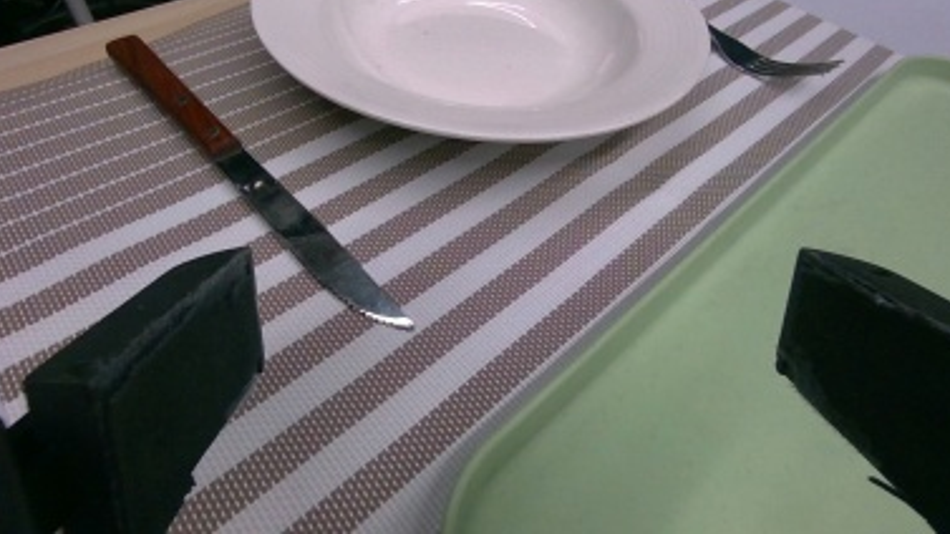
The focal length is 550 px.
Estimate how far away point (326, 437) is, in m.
0.155
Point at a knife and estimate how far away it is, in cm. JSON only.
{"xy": [316, 250], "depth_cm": 19.4}
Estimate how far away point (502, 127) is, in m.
0.198
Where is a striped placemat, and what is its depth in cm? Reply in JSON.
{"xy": [512, 238], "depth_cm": 20.8}
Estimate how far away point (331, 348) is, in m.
0.173
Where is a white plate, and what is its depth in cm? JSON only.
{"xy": [495, 36], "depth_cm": 28.6}
